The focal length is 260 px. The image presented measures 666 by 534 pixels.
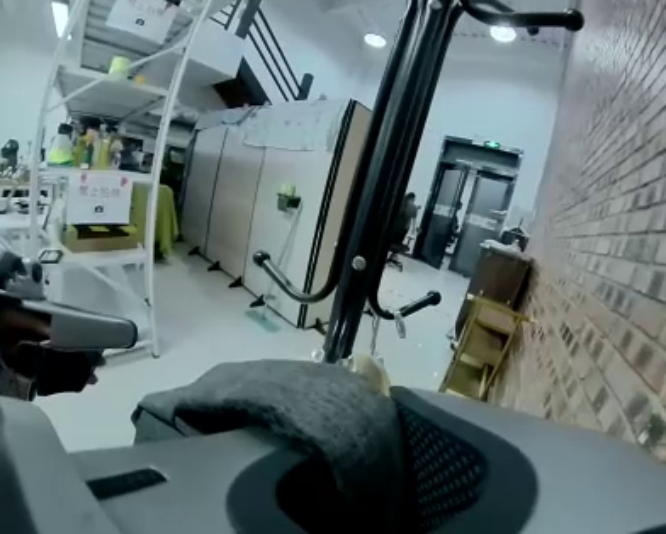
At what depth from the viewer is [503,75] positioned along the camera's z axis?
3.675 m

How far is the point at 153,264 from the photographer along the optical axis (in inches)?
102.73

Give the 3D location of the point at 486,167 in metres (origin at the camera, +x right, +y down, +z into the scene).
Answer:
(2.988, -2.023, 4.288)

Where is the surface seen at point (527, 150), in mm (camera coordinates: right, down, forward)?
(3555, -2246, 3660)

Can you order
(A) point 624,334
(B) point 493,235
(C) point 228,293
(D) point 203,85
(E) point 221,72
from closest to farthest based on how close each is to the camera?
(A) point 624,334 → (C) point 228,293 → (E) point 221,72 → (D) point 203,85 → (B) point 493,235

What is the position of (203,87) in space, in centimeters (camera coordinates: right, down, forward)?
(-211.9, -268.0, 341.1)

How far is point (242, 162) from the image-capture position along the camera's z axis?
2.439 meters

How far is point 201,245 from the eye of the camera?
3090mm

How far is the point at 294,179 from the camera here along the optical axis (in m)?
1.950

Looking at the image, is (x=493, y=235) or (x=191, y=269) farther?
(x=493, y=235)

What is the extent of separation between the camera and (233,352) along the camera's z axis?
5.447ft

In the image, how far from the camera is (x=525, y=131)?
362.1cm

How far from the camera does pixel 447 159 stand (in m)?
4.767

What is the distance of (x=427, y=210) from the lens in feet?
16.687

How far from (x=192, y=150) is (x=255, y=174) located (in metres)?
1.683

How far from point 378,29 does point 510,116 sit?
3.311 meters

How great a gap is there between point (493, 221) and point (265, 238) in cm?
428.2

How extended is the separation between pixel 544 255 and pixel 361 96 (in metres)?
5.177

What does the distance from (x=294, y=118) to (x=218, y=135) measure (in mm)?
1352

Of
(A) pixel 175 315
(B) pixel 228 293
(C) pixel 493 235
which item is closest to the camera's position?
(A) pixel 175 315

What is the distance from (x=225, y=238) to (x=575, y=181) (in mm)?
3036

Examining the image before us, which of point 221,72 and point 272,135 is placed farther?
point 221,72

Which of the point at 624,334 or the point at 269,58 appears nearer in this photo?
the point at 624,334
